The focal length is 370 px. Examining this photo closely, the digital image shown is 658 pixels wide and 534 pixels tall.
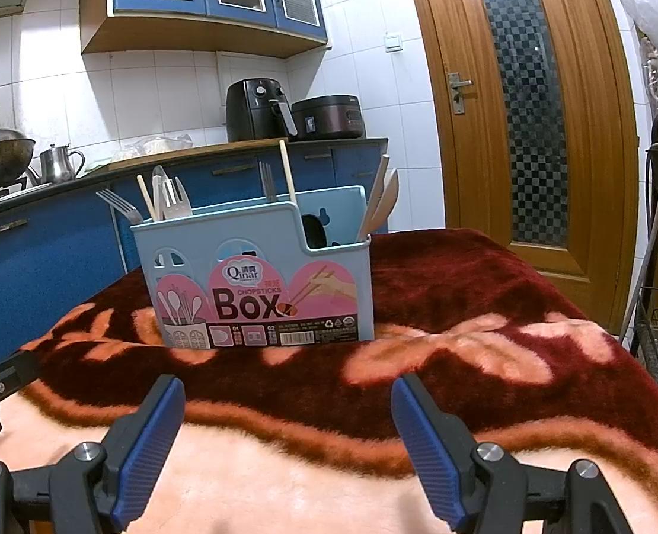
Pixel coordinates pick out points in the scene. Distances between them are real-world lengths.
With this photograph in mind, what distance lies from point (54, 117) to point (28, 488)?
134.0 centimetres

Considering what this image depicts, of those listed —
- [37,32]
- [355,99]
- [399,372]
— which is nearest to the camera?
[399,372]

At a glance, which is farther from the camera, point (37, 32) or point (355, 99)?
point (355, 99)

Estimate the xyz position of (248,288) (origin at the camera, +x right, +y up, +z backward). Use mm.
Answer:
(-59, -16, -264)

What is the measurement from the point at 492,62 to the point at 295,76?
1017mm

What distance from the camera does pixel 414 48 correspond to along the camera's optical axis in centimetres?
135.5

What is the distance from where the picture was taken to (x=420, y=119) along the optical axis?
146.8 cm

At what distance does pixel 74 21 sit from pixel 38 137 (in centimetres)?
49.4

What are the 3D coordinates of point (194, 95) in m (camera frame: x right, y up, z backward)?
(-0.553, 0.743, -1.352)

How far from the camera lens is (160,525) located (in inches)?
4.63

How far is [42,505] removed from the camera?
0.153ft

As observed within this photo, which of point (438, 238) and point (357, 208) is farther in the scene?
point (438, 238)

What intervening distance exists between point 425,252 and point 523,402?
297 mm

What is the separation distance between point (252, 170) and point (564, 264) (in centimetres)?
125.3

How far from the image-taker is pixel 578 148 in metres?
1.11

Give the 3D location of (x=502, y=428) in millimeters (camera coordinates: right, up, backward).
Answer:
(93, -81, -161)

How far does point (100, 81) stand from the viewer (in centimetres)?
101.6

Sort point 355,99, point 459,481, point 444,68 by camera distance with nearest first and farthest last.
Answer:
point 459,481
point 444,68
point 355,99

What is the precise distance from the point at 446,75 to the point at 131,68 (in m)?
1.26

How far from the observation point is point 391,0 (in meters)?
1.31

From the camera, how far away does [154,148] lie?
38.05 inches

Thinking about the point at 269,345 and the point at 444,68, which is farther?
the point at 444,68

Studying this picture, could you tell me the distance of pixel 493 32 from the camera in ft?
3.74
